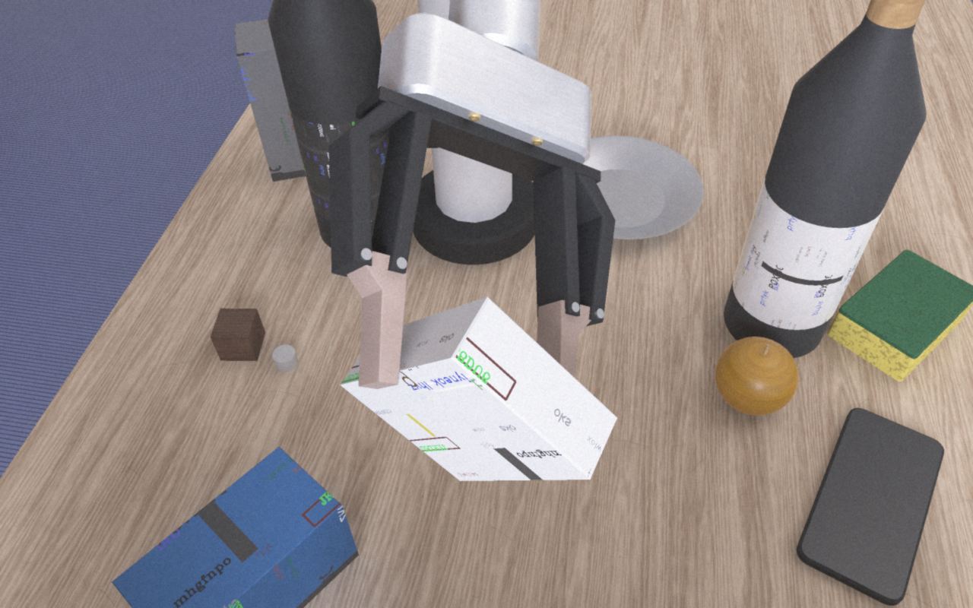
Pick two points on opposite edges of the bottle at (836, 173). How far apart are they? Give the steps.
Actual size ≈ 8.6 cm
Opposite edges: (775, 144), (888, 197)
Apparent size = √((888 − 775)² + (197 − 144)²) = 125 px
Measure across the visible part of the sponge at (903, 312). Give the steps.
Actual size ≈ 7.7 cm
Opposite edges: (870, 280), (936, 345)
Apparent size = √((936 − 870)² + (345 − 280)²) = 93 px
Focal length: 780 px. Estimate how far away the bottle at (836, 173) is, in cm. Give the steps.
Distance from the camera = focal length × actual size / apparent size = 780 × 8.6 / 125 = 53.7 cm
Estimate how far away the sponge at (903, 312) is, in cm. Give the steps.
Distance from the camera = focal length × actual size / apparent size = 780 × 7.7 / 93 = 64.6 cm
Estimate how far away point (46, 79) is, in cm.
225.9
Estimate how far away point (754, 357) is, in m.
0.612
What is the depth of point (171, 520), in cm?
59.3
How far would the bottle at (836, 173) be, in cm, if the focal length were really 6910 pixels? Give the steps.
Distance from the camera = focal length × actual size / apparent size = 6910 × 8.6 / 125 = 475.4 cm
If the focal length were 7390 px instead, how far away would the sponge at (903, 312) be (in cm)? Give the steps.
Distance from the camera = focal length × actual size / apparent size = 7390 × 7.7 / 93 = 611.9 cm
